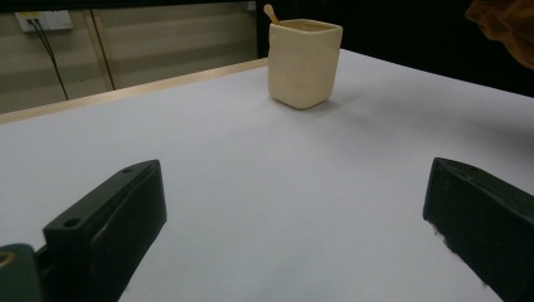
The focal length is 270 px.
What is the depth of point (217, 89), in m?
0.46
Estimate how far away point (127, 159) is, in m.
0.29
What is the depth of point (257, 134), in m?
0.35
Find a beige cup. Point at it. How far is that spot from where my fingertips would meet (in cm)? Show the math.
Where the fingertips would meet: pixel (290, 169), depth: about 11.4 cm
Beige cup: pixel (305, 40), depth: about 34.5 cm
Ahead = object depth - fingertip depth = 34.5 - 11.4 = 23.1 cm
Right of the fingertips: about 3.9 cm
Down from the fingertips: about -14.7 cm
Distance = sqrt(ahead^2 + right^2 + down^2) = sqrt(23.1^2 + 3.9^2 + (-14.7)^2) = 27.7 cm
